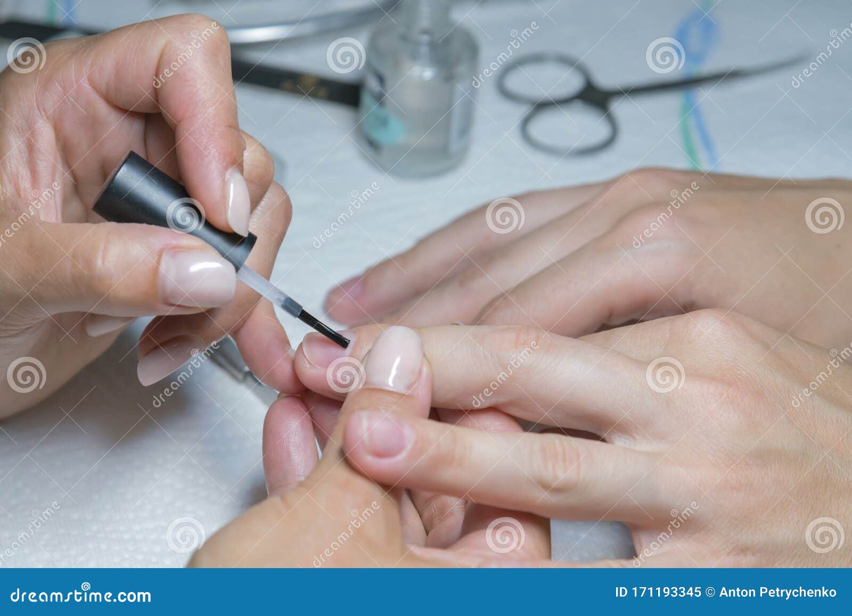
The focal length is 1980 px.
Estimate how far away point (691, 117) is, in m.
0.61
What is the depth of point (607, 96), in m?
0.58
